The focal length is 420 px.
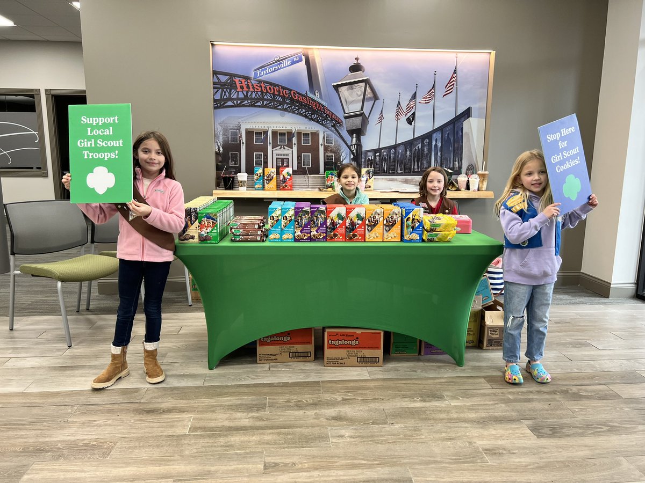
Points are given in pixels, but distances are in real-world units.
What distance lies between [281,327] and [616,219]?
148 inches

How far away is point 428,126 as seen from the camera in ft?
14.9

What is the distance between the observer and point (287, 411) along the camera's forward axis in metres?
2.28

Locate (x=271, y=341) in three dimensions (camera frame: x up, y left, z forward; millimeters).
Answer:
(-680, 348, 2826)

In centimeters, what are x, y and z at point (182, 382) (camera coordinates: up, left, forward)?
(-87, 86, 257)

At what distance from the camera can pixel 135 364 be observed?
2812 mm

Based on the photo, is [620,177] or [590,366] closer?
[590,366]

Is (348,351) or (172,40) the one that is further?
(172,40)

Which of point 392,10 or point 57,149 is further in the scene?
point 57,149

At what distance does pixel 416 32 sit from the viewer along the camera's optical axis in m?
4.29

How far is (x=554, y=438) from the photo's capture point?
2.06m

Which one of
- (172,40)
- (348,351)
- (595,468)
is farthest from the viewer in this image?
(172,40)

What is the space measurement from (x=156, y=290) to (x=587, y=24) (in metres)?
4.98

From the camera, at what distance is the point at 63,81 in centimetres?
779

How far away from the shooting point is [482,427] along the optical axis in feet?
7.04

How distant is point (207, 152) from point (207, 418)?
284 centimetres

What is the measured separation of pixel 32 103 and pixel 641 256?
986 cm

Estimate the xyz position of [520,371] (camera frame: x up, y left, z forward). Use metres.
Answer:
(-0.84, -1.28, 2.70)

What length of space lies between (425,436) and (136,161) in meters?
2.14

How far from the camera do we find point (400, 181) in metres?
4.63

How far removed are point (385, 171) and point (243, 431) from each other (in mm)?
3238

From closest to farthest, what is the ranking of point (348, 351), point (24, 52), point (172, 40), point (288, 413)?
point (288, 413)
point (348, 351)
point (172, 40)
point (24, 52)

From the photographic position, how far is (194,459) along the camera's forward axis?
6.22ft
